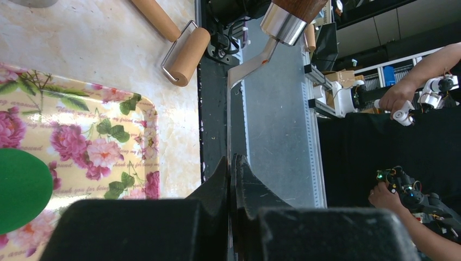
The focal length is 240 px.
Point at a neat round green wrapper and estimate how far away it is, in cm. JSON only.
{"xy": [26, 179], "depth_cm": 18.8}
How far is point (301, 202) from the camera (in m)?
0.64
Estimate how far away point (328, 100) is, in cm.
101.1
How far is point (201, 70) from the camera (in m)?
0.39
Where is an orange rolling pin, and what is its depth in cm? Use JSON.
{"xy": [180, 73], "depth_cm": 31.8}
